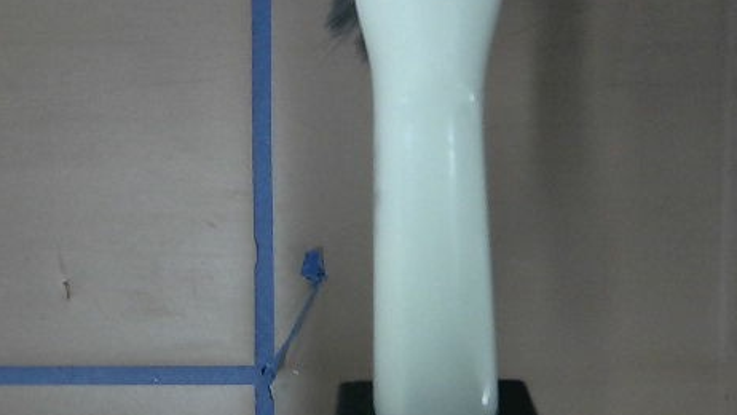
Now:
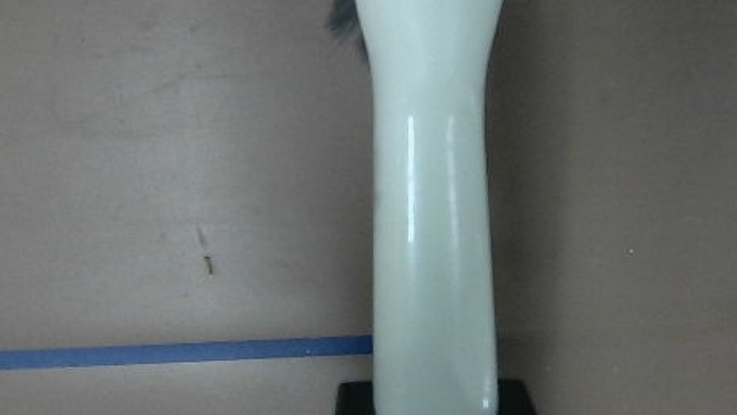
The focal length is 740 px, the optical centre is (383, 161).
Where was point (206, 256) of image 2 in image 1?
[65, 281]
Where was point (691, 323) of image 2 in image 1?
[523, 370]
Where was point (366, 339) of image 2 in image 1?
[209, 370]
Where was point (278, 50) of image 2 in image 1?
[142, 94]
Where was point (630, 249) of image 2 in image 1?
hidden
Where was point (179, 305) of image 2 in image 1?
[36, 327]
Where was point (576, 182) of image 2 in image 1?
hidden
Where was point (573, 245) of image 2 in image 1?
hidden
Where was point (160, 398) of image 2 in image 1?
out of view
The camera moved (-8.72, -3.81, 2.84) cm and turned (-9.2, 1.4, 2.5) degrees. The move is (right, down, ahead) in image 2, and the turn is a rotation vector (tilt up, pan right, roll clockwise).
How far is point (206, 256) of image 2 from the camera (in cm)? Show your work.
Match in image 1: (65, 281)
Lens distortion: small
With the camera's turn undone = (65, 281) rotated by (9.2, -1.4, -2.5) degrees = (51, 176)
Disparity in x = 51 - 206 = -155 px
Pixels from centre = 51 - 383 = -332 px
Depth = (focal length × move right - pixels from centre × move ahead) / disparity = (740 × (-8.72) - (-332) × 2.84) / (-155) = (-6452.8 - (-942.88)) / (-155) = -5509.92 / (-155) = 35.5 cm
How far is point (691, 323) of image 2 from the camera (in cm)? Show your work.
Match in image 1: (523, 370)
Lens distortion: small
With the camera's turn undone = (523, 370) rotated by (9.2, -1.4, -2.5) degrees = (506, 240)
Disparity in x = 506 - 691 = -185 px
Pixels from centre = 506 - 383 = 123 px
Depth = (focal length × move right - pixels from centre × move ahead) / disparity = (740 × (-8.72) - 123 × 2.84) / (-185) = (-6452.8 - 349.32) / (-185) = -6802.12 / (-185) = 36.8 cm
